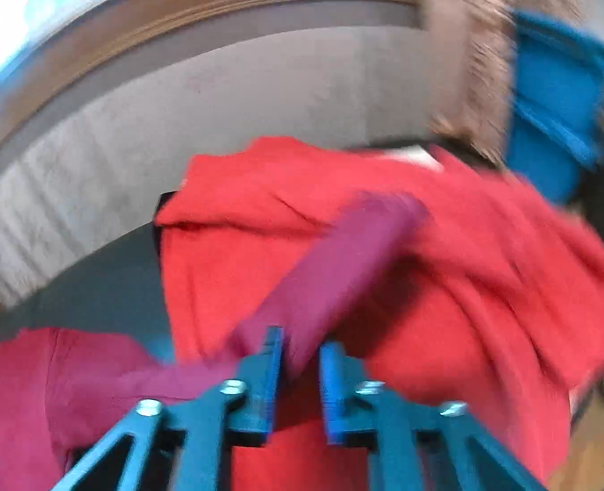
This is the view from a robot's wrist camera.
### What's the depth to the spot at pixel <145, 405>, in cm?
5.8 centimetres

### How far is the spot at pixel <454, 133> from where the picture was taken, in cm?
51.1 centimetres

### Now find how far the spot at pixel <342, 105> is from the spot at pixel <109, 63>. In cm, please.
46.3 centimetres

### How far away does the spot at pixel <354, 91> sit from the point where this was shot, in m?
0.489 metres

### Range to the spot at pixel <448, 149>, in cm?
51.2 centimetres

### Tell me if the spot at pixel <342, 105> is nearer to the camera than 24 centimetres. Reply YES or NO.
NO

